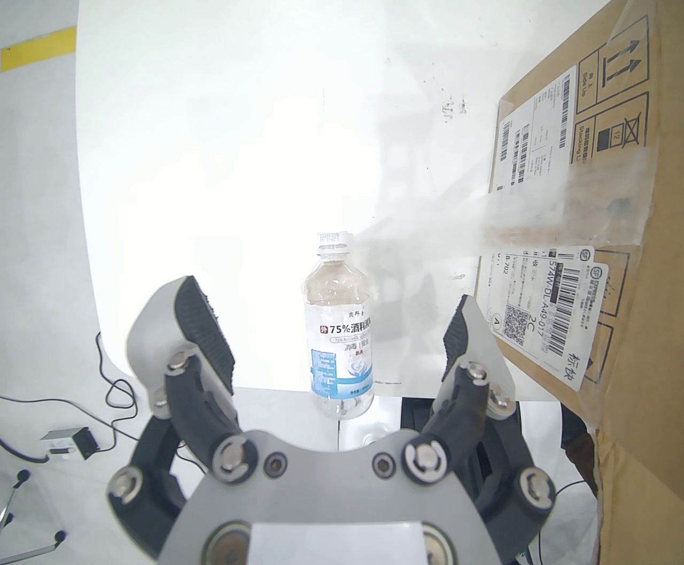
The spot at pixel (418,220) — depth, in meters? Depth: 0.265 m.
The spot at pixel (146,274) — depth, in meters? Depth: 0.291 m.
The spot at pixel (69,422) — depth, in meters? Depth: 1.066 m.
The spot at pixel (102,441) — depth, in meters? Depth: 1.074 m.
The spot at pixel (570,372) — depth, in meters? Depth: 0.149 m.
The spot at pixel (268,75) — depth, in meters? Depth: 0.242 m.
